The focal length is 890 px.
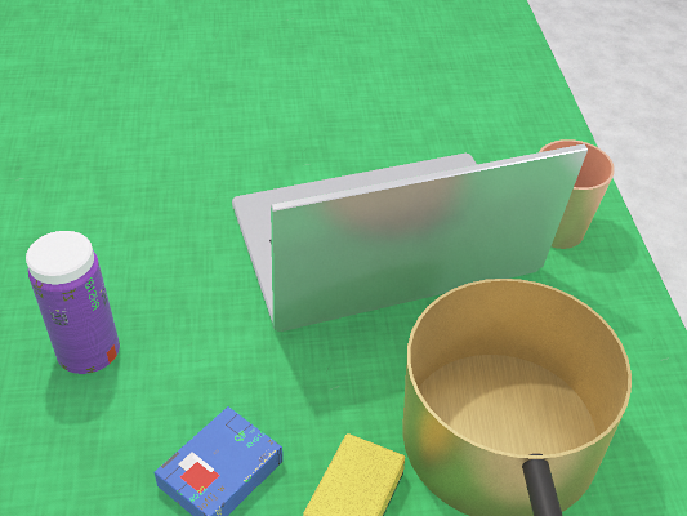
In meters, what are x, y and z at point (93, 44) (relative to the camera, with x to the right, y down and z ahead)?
(-0.368, -0.315, 1.336)

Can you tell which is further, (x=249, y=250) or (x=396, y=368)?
(x=249, y=250)

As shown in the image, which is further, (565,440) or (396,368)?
(396,368)

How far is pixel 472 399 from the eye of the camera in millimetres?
893

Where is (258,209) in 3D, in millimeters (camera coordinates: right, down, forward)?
(-101, -58, 1073)

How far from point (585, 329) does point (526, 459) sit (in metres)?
0.18

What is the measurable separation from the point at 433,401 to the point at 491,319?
0.332 feet

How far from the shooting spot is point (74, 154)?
1.16 meters

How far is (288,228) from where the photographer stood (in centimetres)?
82.0

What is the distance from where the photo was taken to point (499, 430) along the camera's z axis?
2.847 ft

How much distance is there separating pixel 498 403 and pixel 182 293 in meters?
0.36

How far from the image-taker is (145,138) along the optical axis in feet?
3.88

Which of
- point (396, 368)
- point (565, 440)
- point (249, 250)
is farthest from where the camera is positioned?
point (249, 250)

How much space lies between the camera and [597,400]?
86.1 centimetres

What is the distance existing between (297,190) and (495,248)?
10.78 inches

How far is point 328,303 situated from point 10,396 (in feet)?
1.07

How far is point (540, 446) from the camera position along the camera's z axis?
85.5 cm

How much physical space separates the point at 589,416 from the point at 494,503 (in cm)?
16.2

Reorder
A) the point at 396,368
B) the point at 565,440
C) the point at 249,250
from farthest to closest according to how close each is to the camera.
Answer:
the point at 249,250
the point at 396,368
the point at 565,440

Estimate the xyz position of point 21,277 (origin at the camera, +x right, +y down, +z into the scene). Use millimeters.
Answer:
(-355, 22, 1007)

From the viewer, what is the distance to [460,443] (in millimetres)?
736

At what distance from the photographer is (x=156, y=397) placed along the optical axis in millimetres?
897
